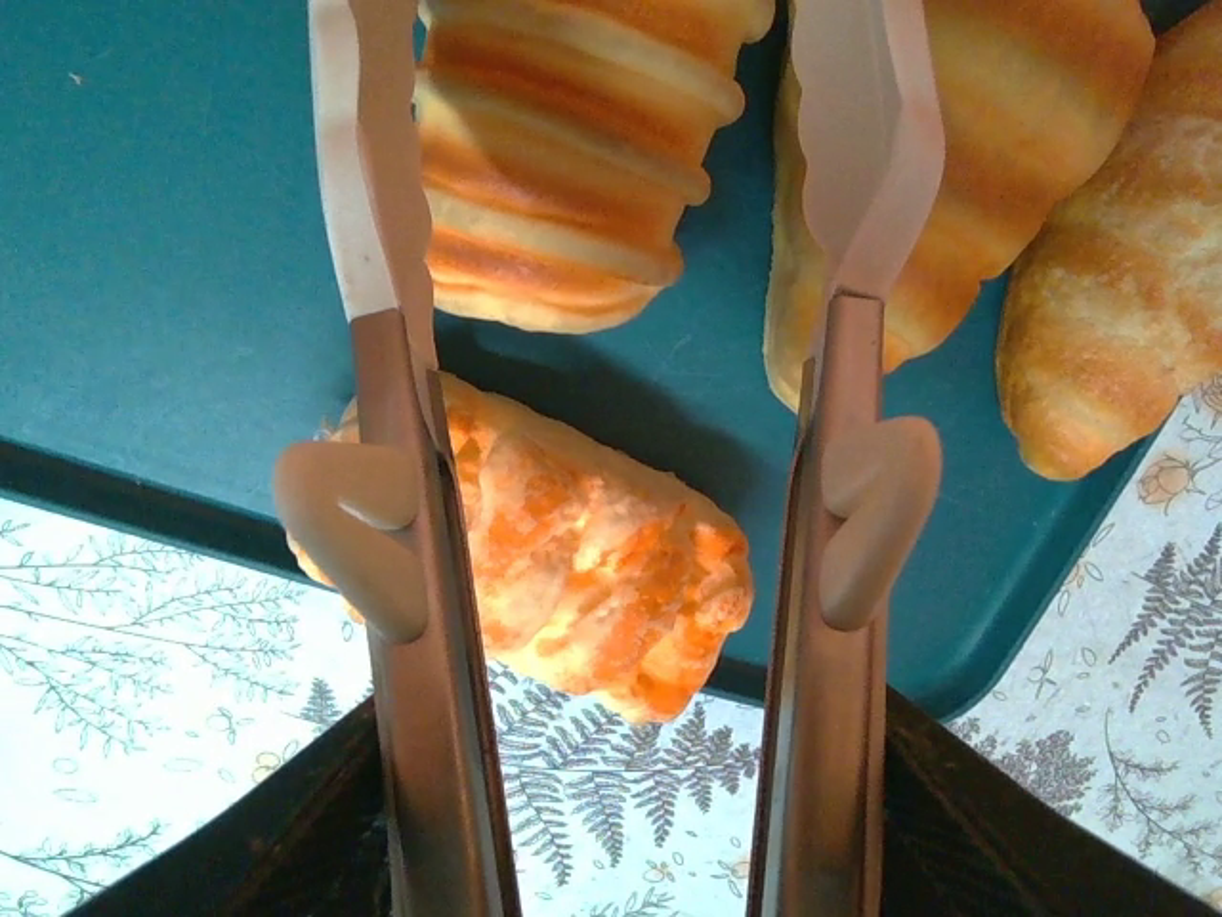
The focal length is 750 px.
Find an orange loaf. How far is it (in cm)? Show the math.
Location: (575, 554)
Edge pixels: (514, 669), (616, 451)
Size in pixels = √((616 − 514)² + (669 − 451)²) = 241 px
Real size ≈ 5.8 cm
Depth = focal length × real size ÷ size in pixels = 750 × 5.8 ÷ 241 = 18.0 cm
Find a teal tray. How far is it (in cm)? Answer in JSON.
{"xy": [174, 230], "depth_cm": 17.0}
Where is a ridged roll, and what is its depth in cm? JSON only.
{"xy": [564, 155], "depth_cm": 14.0}
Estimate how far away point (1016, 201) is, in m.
0.157
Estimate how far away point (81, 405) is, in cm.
18.0
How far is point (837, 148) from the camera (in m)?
0.094
